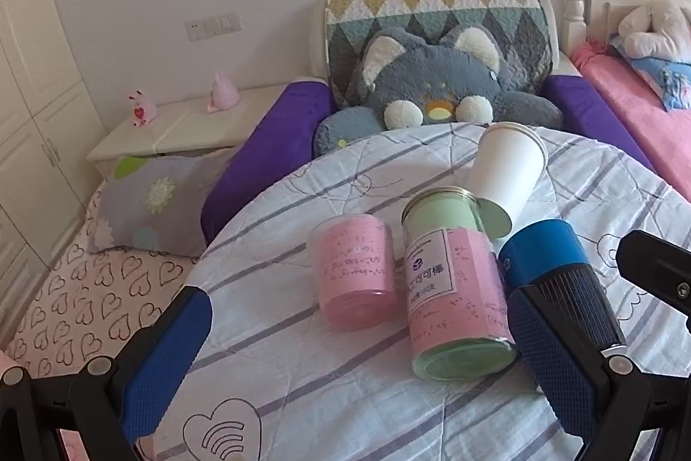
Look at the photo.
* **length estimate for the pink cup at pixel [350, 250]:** 0.085 m.
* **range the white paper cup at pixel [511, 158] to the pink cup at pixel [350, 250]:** 0.167 m.
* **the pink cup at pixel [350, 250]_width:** 0.057 m.
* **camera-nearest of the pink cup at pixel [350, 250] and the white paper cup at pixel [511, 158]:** The pink cup.
